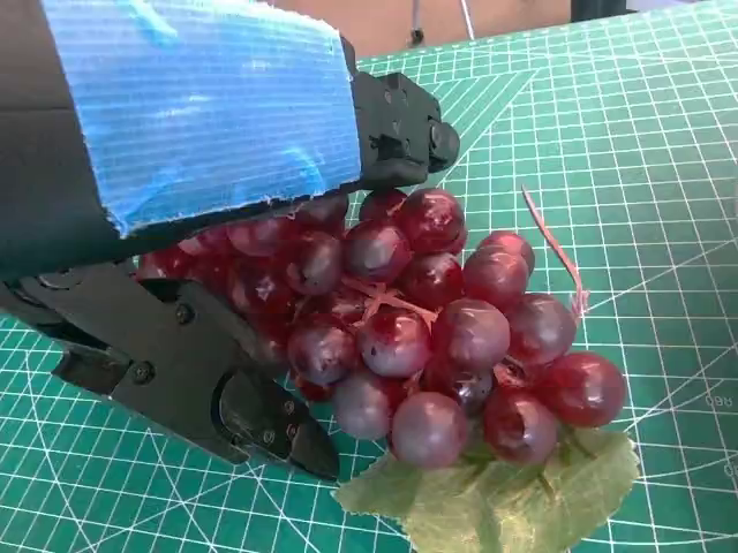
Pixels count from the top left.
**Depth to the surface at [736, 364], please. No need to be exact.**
114 millimeters.

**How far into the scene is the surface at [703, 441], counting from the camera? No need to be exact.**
105 millimeters.

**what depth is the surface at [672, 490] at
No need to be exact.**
101 millimeters.

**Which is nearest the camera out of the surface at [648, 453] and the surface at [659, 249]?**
The surface at [648, 453].

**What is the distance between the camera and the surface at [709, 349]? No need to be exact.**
118 millimeters.

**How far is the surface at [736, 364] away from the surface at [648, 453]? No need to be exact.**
34 millimeters.

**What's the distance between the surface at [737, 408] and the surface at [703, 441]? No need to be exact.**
12 millimeters.

